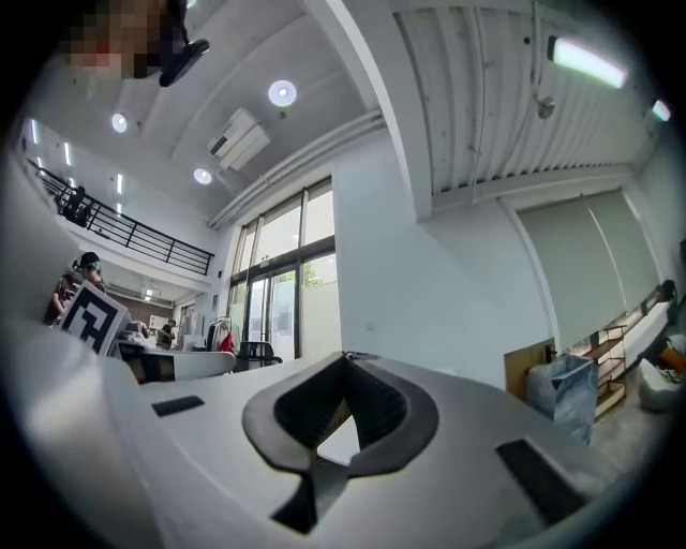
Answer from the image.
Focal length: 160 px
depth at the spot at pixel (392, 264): 1.91m
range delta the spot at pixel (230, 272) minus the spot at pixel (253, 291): 0.70m
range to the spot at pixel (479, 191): 1.51m
